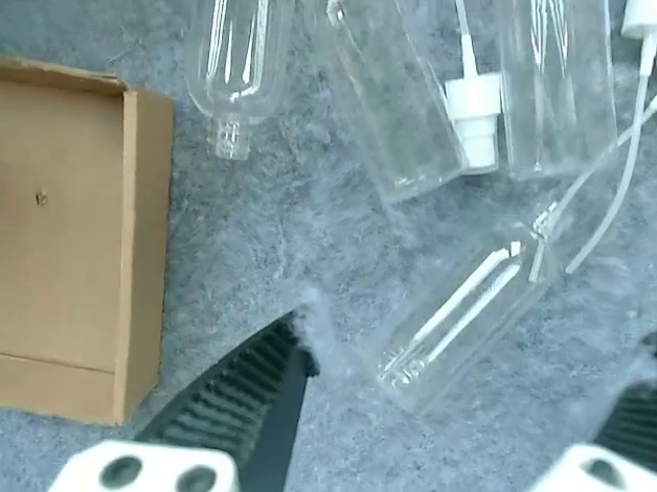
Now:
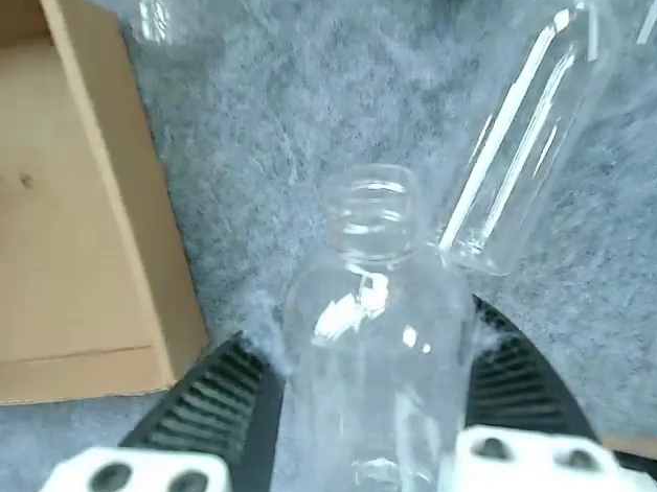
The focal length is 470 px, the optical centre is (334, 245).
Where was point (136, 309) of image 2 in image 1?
[102, 336]
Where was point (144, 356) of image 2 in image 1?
[104, 383]
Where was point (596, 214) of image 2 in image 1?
[504, 376]
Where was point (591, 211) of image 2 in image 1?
[501, 373]
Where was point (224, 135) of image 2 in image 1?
[232, 219]
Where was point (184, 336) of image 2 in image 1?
[144, 382]
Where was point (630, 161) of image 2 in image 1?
[538, 347]
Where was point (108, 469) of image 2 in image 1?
on the gripper
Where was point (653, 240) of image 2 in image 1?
[540, 408]
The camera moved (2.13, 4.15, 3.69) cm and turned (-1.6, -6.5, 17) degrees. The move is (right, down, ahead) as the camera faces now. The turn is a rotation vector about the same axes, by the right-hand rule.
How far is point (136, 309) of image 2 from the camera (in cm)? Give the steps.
Same point in image 1: (102, 336)
Lens distortion: small
With the camera's turn undone = (102, 336) rotated by (1.6, 6.5, -17) degrees = (198, 372)
Shift in y = 372 - 309 = 63 px
Pixels from centre = 372 - 245 = 127 px
Depth = (focal length * move down - pixels from centre * move ahead) / shift = (470 * 4.15 - 127 * 3.69) / 63 = (1950.5 - 468.63) / 63 = 1481.87 / 63 = 23.5 cm
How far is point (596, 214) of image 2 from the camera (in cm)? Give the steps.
Same point in image 1: (504, 376)
Lens distortion: small
With the camera's turn undone = (504, 376) rotated by (1.6, 6.5, -17) degrees = (596, 303)
Shift in y = 303 - 214 = 89 px
Pixels from centre = 303 - 245 = 58 px
Depth = (focal length * move down - pixels from centre * move ahead) / shift = (470 * 4.15 - 58 * 3.69) / 89 = (1950.5 - 214.02) / 89 = 1736.48 / 89 = 19.5 cm
